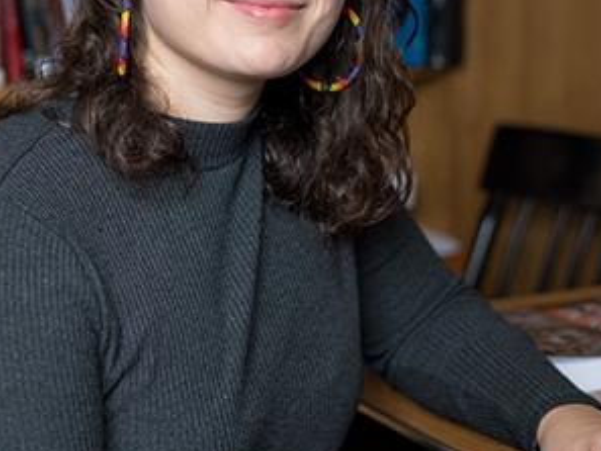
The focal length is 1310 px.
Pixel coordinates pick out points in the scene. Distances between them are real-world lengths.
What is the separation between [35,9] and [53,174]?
55.8 inches

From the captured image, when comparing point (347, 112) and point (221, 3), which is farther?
point (347, 112)

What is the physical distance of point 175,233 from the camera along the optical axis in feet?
3.44

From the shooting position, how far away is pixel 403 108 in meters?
1.32

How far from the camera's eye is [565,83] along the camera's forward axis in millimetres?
2428

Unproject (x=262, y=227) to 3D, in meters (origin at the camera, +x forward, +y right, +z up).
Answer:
(1.16, -0.03, 0.00)

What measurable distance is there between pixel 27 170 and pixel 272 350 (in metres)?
0.26

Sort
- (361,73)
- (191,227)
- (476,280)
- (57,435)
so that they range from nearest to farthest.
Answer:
1. (57,435)
2. (191,227)
3. (361,73)
4. (476,280)

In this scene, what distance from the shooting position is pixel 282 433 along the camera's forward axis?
3.69 ft

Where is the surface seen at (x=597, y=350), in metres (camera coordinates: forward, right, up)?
(1.32, 0.30, -0.12)

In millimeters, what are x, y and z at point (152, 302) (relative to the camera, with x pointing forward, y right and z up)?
(1005, -113, -59)

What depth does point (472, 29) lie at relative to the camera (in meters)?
2.71

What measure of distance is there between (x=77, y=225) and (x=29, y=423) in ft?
0.54

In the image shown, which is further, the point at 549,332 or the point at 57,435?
the point at 549,332

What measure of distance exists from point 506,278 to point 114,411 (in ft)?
4.85

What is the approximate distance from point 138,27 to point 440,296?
436 mm

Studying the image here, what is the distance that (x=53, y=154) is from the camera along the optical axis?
3.32 ft

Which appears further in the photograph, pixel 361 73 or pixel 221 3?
pixel 361 73

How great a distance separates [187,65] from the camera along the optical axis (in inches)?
43.3

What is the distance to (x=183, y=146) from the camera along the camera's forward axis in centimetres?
107

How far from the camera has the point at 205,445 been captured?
1.02m

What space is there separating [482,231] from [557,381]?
47.3 inches

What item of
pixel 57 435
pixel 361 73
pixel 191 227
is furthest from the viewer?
pixel 361 73
